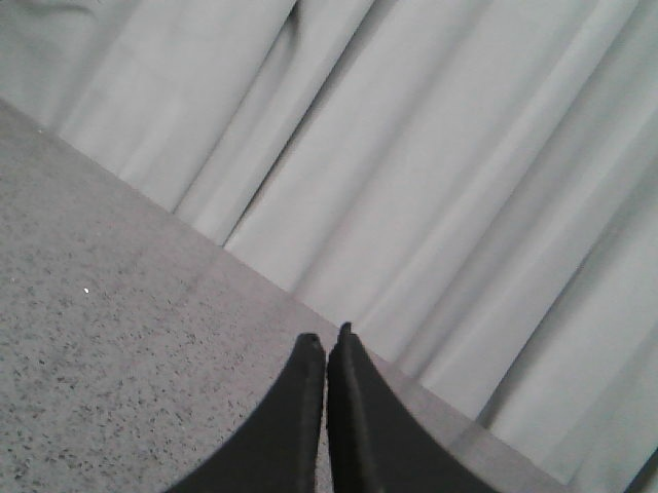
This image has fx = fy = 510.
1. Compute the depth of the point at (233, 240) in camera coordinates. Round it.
0.60 metres
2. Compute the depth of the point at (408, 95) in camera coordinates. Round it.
0.59 metres
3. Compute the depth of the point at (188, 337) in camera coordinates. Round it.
0.38 metres
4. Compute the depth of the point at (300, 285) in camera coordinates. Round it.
0.63 metres
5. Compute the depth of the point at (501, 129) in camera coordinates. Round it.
0.60 metres
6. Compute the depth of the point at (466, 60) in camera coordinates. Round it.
0.60 metres
